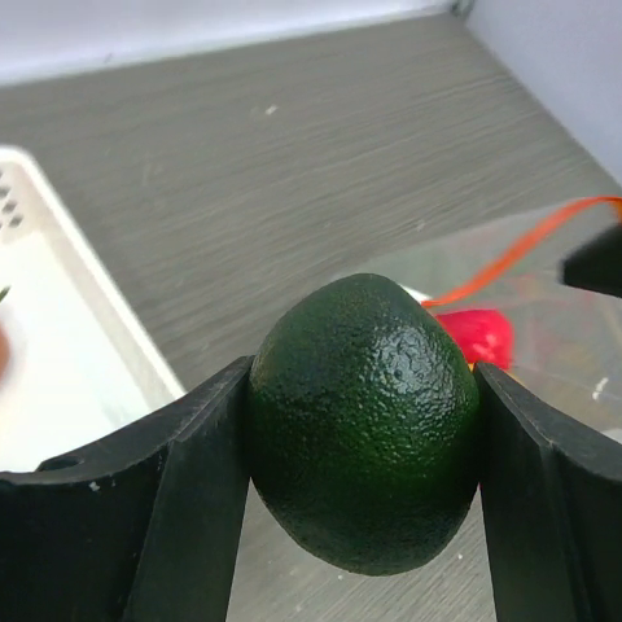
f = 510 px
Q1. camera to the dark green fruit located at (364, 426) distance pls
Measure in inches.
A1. Approximately 4.2 inches

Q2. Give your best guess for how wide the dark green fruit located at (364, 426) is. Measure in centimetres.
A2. Approximately 5.9 centimetres

